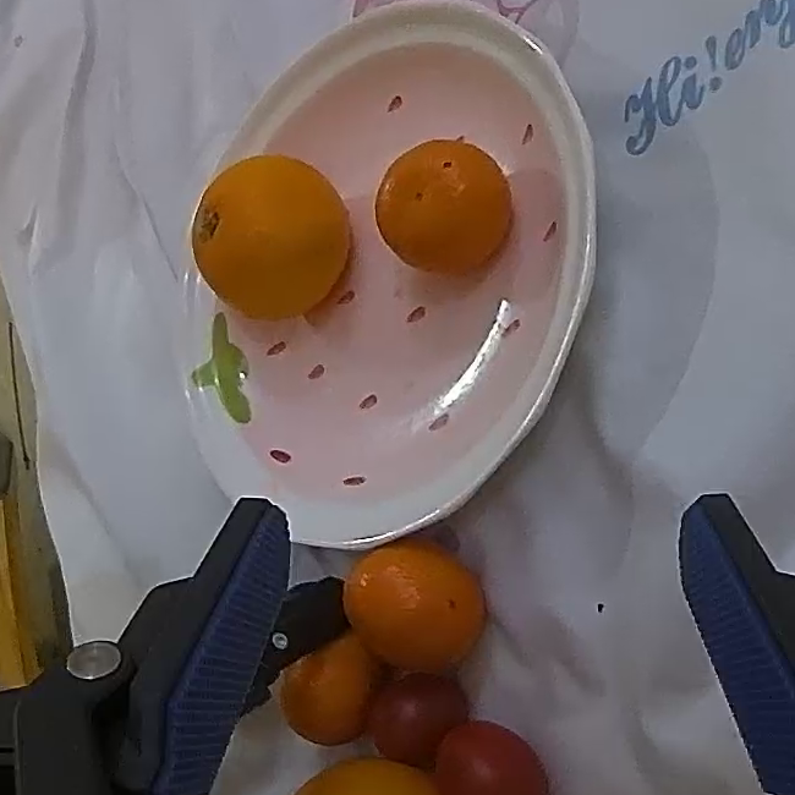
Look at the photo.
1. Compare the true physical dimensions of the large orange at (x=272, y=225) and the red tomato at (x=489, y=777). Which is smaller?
The red tomato
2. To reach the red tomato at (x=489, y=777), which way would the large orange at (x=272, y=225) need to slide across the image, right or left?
Right
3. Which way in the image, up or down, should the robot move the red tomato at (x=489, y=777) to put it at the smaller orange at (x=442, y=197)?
Up
